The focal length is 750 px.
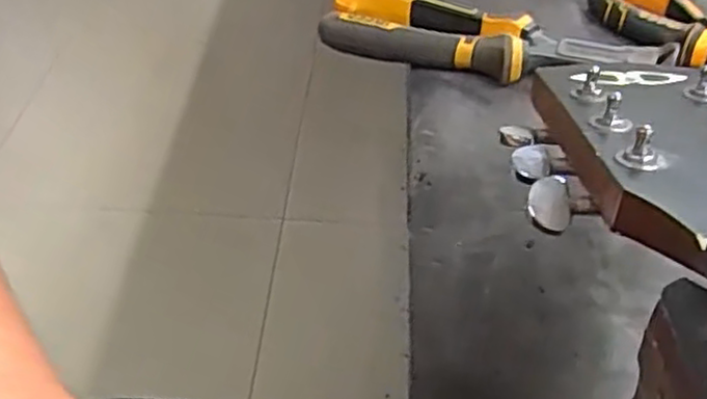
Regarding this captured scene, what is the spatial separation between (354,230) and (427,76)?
39.52 inches

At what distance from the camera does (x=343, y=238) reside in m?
1.462

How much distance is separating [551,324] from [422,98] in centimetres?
17.5

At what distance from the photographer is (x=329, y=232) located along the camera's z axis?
1.472 meters

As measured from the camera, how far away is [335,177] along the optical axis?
188.1cm

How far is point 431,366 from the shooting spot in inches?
11.80

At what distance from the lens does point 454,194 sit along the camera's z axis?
37.4 cm

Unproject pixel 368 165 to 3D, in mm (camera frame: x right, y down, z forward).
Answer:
(36, -79, 1794)

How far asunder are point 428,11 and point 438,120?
0.098 m

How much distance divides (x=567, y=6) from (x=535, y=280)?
25.2cm

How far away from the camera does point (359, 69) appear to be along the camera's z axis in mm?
1811

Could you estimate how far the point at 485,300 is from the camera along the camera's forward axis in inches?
12.72

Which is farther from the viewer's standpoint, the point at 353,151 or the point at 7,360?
the point at 353,151

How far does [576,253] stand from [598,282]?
20 mm

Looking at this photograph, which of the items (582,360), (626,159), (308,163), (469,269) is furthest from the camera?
(308,163)

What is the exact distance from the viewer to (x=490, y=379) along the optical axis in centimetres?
29.2

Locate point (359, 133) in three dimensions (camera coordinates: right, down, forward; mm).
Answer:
(16, -156, 1804)

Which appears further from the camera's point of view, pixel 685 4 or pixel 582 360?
pixel 685 4

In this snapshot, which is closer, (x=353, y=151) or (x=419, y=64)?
(x=419, y=64)

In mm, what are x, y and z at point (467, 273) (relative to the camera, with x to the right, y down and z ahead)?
(51, 33, 335)

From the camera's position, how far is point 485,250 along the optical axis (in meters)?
0.343

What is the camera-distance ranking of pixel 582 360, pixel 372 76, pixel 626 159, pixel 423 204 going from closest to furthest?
pixel 626 159 → pixel 582 360 → pixel 423 204 → pixel 372 76

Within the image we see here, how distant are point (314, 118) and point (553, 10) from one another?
142.4 centimetres
